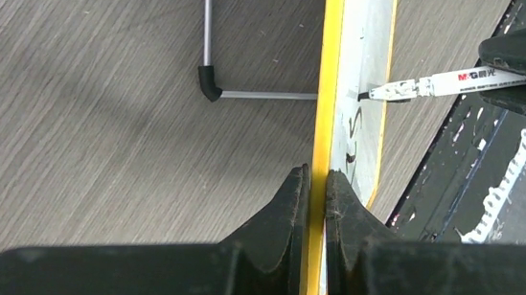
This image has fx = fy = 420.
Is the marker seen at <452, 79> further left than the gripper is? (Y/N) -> N
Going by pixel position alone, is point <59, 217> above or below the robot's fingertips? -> below
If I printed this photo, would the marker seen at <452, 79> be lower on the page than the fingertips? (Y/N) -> N
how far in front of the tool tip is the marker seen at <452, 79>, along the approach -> 4.7 cm
